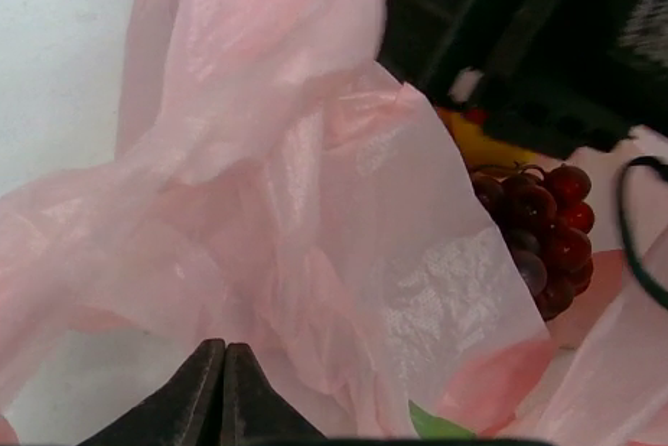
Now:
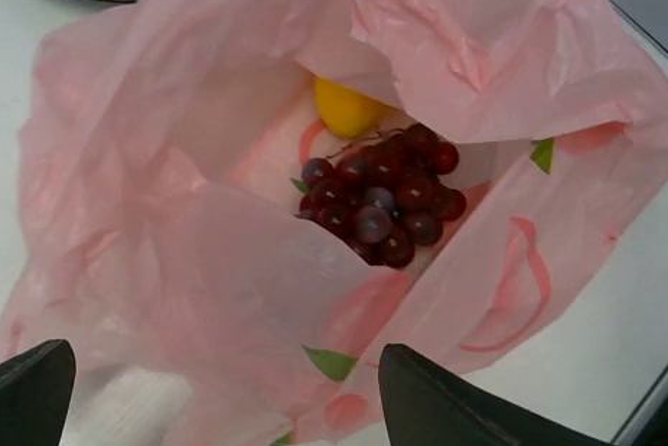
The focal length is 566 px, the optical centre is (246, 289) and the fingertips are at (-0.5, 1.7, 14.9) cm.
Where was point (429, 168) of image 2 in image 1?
[571, 223]
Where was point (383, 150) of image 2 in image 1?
[530, 188]
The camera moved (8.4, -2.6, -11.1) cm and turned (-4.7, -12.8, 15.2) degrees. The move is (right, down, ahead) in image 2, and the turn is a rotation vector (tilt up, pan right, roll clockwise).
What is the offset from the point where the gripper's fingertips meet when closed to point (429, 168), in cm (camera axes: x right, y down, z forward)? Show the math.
In image 1: (571, 223)
Lens distortion: small
Without the rotation = (571, 223) rotated by (4.7, 12.8, -15.2) degrees = (732, 41)
Disparity in x = 732 - 429 = 303 px
Pixels from centre = 732 - 246 = 486 px
Depth = (focal length * move right - pixels from centre * move ahead) / disparity = (566 * 8.4 - 486 * (-11.1)) / 303 = (4754.4 - (-5394.6)) / 303 = 10149 / 303 = 33.5 cm
Right of the camera = (x - centre x) * depth / focal length = (429 - 246) * 33.5 / 566 = 10.8 cm
Down from the camera = (y - centre y) * depth / focal length = (168 - 289) * 33.5 / 566 = -7.2 cm
Offset = (right, down, depth) - fingertips = (10.8, -7.2, 33.5) - (-0.5, 1.7, 14.9) = (11.3, -8.9, 18.6) cm
Between the fingers? no
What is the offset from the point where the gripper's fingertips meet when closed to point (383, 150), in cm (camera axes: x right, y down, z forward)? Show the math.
In image 1: (530, 188)
Lens distortion: small
Without the rotation = (530, 188) rotated by (4.7, 12.8, -15.2) degrees = (668, 17)
Disparity in x = 668 - 383 = 285 px
Pixels from centre = 668 - 246 = 422 px
Depth = (focal length * move right - pixels from centre * move ahead) / disparity = (566 * 8.4 - 422 * (-11.1)) / 285 = (4754.4 - (-4684.2)) / 285 = 9438.6 / 285 = 33.1 cm
Right of the camera = (x - centre x) * depth / focal length = (383 - 246) * 33.1 / 566 = 8.0 cm
Down from the camera = (y - centre y) * depth / focal length = (150 - 289) * 33.1 / 566 = -8.1 cm
Offset = (right, down, depth) - fingertips = (8.0, -8.1, 33.1) - (-0.5, 1.7, 14.9) = (8.5, -9.8, 18.2) cm
Between the fingers? no
